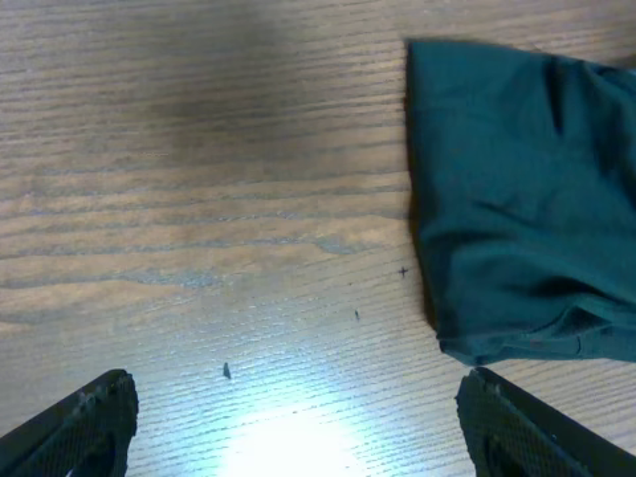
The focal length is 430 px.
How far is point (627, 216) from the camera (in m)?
0.268
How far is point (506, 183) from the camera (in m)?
0.261
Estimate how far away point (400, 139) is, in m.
0.266
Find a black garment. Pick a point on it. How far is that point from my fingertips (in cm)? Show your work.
Where the fingertips would meet: at (296, 391), depth ≈ 9.5 cm
Black garment: at (571, 270), depth ≈ 25.4 cm
Ahead = object depth - fingertip depth = 25.4 - 9.5 = 15.9 cm
Right of the fingertips ≈ 16.3 cm
Down from the fingertips ≈ -1.5 cm
Straight-line distance = √(ahead² + right² + down²) = √(15.9² + 16.3² + (-1.5)²) = 22.8 cm
